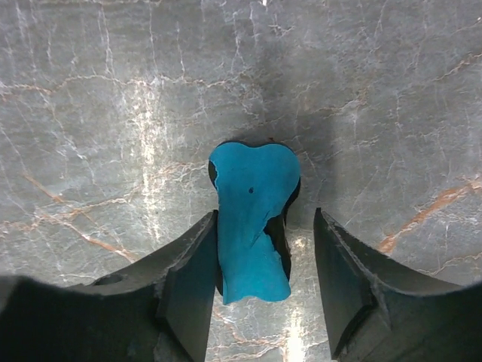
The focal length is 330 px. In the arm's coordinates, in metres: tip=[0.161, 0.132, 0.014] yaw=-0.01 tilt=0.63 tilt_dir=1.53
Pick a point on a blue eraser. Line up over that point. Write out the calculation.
Blue eraser: at (251, 227)
Where the gripper would land: (267, 218)
Gap right in the image ≈ -0.007 m
Gap up in the image ≈ 0.003 m
Image right, in the arm's axes = (cos(yaw), sin(yaw)) = (cos(-0.01), sin(-0.01)) = (1.000, -0.010)
Image up, in the arm's axes = (-sin(yaw), cos(yaw)) = (0.010, 1.000)
Move = gap right × image right + gap up × image up = -0.007 × (1.000, -0.010) + 0.003 × (0.010, 1.000) = (-0.007, 0.003) m
New position = tip + move = (0.161, 0.132) + (-0.007, 0.003) = (0.154, 0.135) m
Length of the move = √((-0.007)² + 0.003²) = 0.008 m
Already lined up (within 0.02 m)? 0.008 < 0.02, so yes
